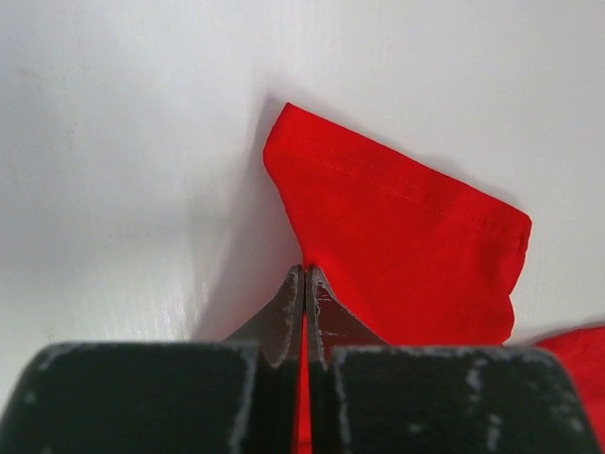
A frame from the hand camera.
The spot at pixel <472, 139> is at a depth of 0.206 m.
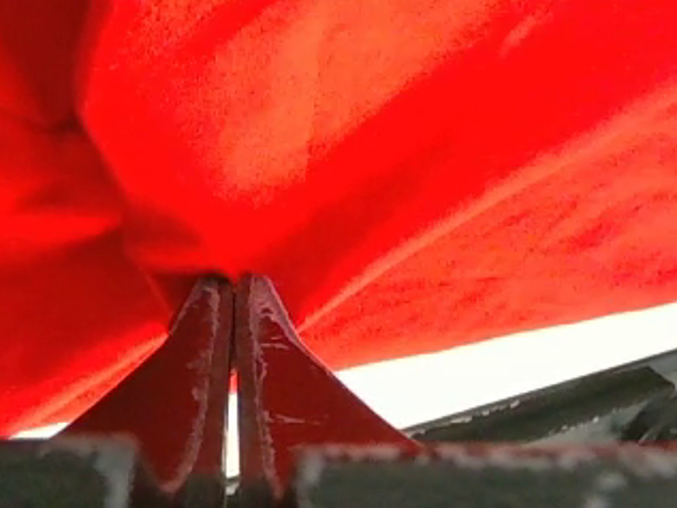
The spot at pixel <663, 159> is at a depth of 0.284 m.
